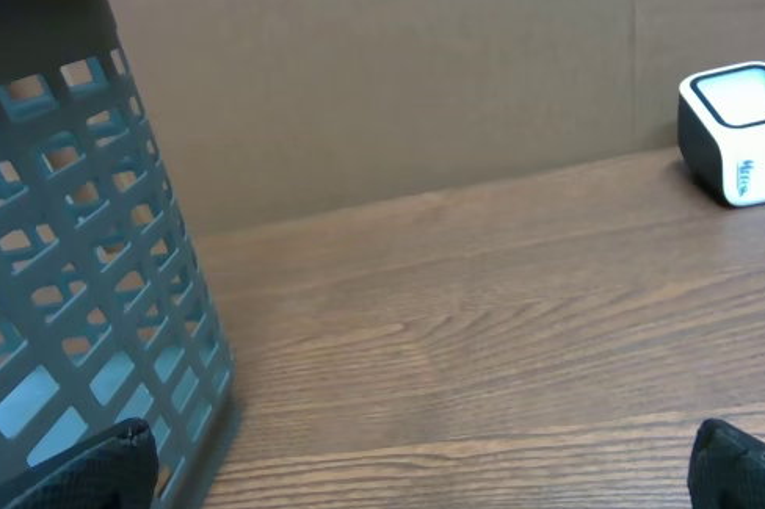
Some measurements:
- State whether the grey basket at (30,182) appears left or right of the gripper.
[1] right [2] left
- 2
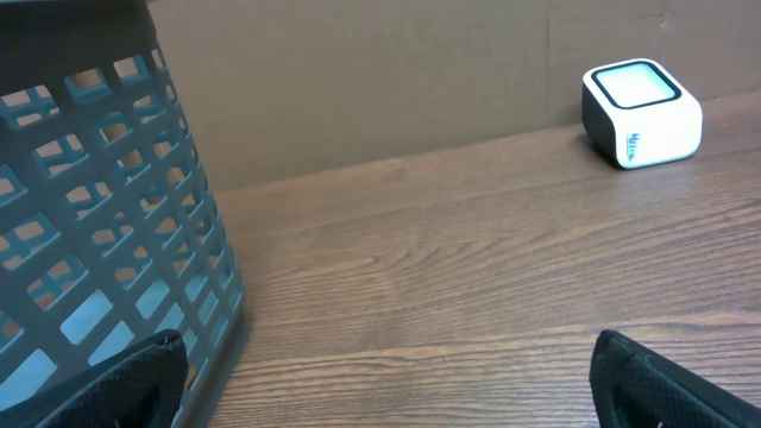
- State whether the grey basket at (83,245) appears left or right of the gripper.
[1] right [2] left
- 2
